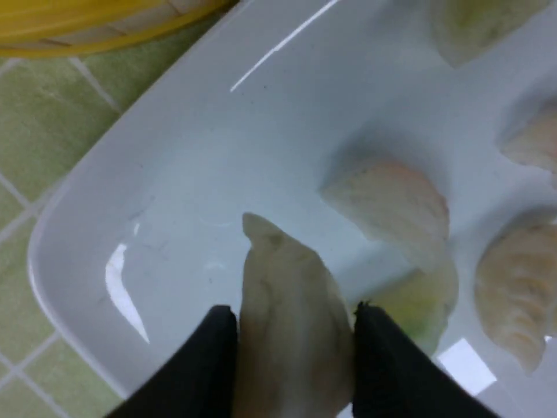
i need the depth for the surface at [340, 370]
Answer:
About 10.2 centimeters
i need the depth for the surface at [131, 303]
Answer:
About 18.1 centimeters
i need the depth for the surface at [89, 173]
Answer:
About 15.9 centimeters
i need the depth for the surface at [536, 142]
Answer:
About 18.6 centimeters
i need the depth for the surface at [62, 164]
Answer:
About 18.1 centimeters
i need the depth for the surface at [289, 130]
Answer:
About 17.8 centimeters
